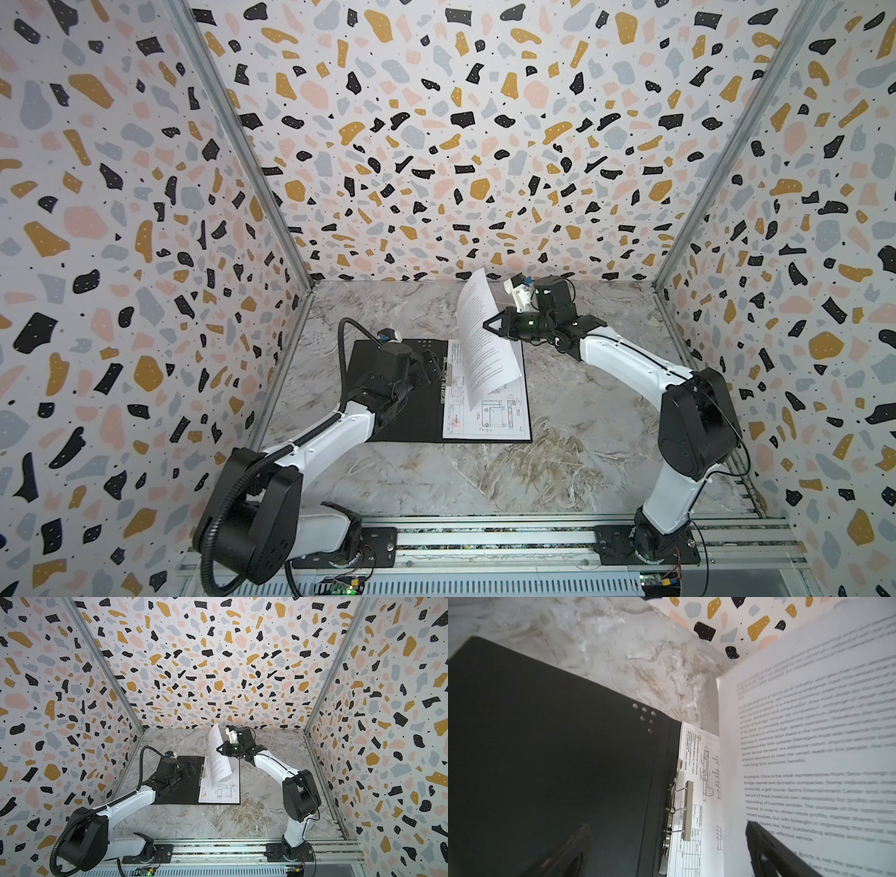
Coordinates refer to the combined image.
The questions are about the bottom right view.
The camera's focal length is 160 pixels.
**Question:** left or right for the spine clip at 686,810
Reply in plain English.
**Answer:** Relative to the gripper, the spine clip at 686,810 is on the right.

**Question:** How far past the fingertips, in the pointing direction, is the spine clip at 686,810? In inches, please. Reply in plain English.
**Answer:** The spine clip at 686,810 lies ahead of the gripper tips, along the gripper axis, by 3.3 inches.

